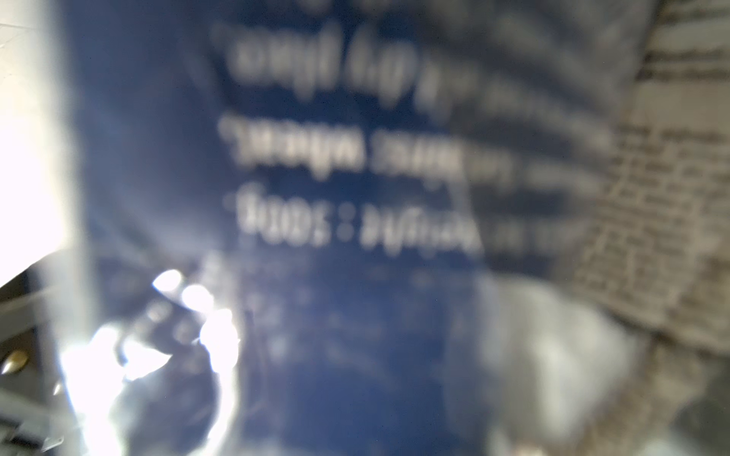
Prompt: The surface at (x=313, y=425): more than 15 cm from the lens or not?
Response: no

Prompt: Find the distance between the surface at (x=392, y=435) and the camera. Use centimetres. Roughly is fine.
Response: It's 10 cm away.

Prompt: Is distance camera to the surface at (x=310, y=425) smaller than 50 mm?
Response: no

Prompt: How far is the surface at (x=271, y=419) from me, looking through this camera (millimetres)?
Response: The depth is 116 mm.

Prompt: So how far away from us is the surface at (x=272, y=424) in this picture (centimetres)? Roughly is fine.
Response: Roughly 12 cm from the viewpoint.

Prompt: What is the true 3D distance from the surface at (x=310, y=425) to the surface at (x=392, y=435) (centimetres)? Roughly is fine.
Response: Around 3 cm.

